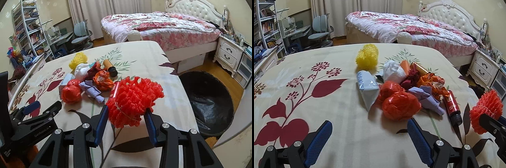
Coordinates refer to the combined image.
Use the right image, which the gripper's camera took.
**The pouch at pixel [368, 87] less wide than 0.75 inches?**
No

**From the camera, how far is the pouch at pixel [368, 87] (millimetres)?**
Approximately 178 millimetres.

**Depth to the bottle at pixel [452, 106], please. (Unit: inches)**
It's 5.8 inches away.

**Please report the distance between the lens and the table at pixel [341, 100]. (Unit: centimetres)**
19.2 centimetres.

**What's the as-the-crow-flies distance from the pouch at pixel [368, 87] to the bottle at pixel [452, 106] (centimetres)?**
Around 15.4 centimetres.

